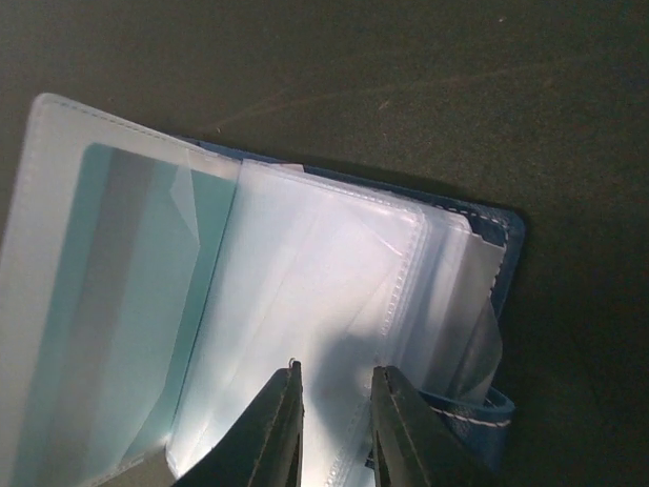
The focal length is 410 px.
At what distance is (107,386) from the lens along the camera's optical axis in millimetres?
97

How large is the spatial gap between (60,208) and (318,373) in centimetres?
6.6

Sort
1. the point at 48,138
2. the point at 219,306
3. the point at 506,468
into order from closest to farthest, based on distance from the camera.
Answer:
the point at 48,138 → the point at 506,468 → the point at 219,306

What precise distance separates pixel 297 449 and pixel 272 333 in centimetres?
3.0

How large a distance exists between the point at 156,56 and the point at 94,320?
110 mm

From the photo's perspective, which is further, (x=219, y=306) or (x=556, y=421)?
(x=219, y=306)

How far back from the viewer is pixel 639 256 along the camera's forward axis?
0.09 m

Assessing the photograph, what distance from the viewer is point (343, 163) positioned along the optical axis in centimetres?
11.9

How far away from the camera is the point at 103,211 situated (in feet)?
0.28

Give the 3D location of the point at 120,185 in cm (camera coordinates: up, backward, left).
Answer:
(1.3, -8.9, 4.4)

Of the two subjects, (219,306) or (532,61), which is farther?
(219,306)

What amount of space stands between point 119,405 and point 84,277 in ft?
0.12

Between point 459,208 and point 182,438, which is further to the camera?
point 182,438

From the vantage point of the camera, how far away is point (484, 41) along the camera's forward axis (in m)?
0.10

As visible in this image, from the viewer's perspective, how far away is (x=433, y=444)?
0.06 meters

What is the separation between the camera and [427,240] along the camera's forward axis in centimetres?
9.1

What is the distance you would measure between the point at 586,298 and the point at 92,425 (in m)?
0.12

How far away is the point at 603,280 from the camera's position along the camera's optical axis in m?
0.09

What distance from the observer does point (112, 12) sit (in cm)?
16.8

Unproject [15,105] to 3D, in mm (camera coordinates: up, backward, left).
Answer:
(66, -196, 148)

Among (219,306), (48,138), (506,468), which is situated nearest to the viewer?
(48,138)

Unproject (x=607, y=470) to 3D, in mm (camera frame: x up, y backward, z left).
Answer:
(-49, -87, -61)

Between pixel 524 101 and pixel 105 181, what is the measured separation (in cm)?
9.7
